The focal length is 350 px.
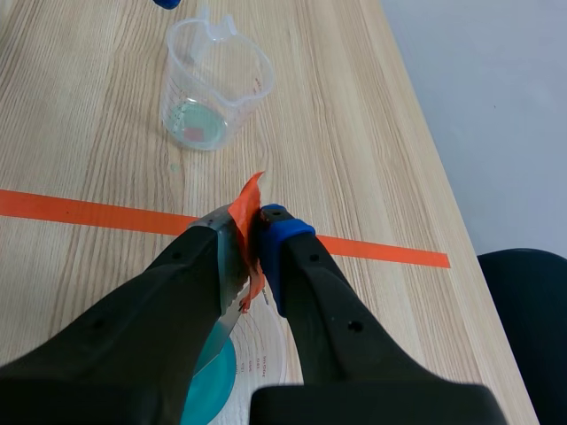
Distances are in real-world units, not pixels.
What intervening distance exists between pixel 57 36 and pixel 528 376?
25.25 inches

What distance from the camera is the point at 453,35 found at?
2.502 ft

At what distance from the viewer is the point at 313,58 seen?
519mm

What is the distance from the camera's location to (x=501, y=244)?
102.7 centimetres

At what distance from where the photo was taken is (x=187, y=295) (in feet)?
0.28

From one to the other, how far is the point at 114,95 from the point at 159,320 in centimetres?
31.8

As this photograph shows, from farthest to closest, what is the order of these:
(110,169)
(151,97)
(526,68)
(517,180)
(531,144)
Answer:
(517,180)
(531,144)
(526,68)
(151,97)
(110,169)

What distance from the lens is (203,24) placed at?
306 millimetres

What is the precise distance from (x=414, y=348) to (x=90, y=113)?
38.1 cm

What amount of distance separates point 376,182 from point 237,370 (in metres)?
0.29

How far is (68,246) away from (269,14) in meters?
0.44

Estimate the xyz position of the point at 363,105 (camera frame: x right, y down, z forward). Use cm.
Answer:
(11.3, -15.8, 52.2)

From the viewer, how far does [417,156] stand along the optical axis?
1.721 feet

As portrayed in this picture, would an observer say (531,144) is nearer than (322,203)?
No

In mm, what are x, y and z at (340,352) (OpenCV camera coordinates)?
(9, 26, 62)

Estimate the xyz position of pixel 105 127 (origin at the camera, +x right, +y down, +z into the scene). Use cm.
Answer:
(-16.2, -7.4, 30.6)

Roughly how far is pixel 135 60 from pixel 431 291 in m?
0.41

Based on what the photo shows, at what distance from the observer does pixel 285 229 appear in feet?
0.36

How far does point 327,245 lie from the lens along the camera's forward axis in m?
0.36

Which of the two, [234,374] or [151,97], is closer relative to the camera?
[234,374]

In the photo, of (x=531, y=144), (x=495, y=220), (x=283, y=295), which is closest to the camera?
(x=283, y=295)

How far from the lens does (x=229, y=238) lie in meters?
0.11

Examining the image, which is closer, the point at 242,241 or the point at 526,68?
the point at 242,241
